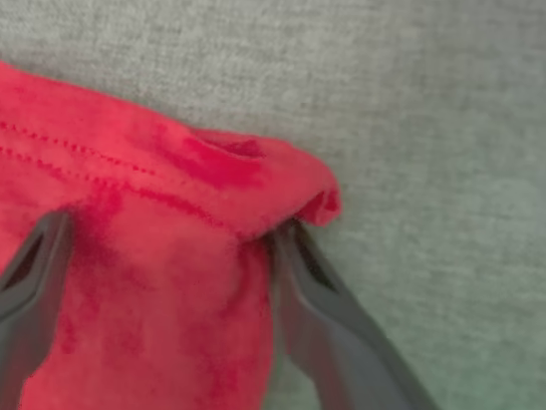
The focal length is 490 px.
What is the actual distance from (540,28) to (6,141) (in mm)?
106

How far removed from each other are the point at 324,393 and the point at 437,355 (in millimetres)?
26

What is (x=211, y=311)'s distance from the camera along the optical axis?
95 mm

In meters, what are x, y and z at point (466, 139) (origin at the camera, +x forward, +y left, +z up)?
(0.097, -0.034, 0.012)

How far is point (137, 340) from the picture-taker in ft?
0.308

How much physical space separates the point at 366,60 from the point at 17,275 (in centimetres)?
7.6

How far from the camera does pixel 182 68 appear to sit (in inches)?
3.81

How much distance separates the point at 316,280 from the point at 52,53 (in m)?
0.071

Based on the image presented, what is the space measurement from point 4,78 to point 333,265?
0.258ft

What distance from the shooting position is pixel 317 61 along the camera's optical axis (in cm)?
9.7

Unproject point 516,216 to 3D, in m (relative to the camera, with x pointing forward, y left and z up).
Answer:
(0.096, -0.042, -0.002)

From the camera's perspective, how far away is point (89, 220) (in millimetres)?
95

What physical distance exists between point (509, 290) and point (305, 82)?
52 mm

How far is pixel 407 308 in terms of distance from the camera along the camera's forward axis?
95mm

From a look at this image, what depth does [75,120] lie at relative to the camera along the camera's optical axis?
0.095 m

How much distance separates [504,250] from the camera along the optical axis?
0.096m

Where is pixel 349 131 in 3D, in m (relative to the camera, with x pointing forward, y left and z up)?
(0.095, -0.014, 0.014)

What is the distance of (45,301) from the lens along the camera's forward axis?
0.076 metres
